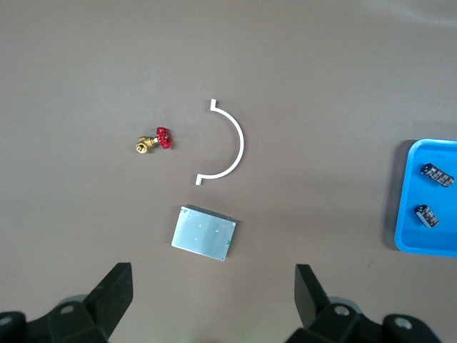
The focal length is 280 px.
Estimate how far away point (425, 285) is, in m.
0.672
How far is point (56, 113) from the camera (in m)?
0.652
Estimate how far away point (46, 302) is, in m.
0.713
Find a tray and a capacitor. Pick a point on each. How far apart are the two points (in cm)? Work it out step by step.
Tray: at (411, 232), depth ≈ 65.4 cm
Capacitor: at (437, 174), depth ≈ 61.8 cm
Difference in the image plane ≈ 14.2 cm
Depth difference = 65.4 - 61.8 = 3.6 cm
Distance = √(difference in the image plane² + depth difference²) = √(14.2² + 3.6²) = 14.6 cm
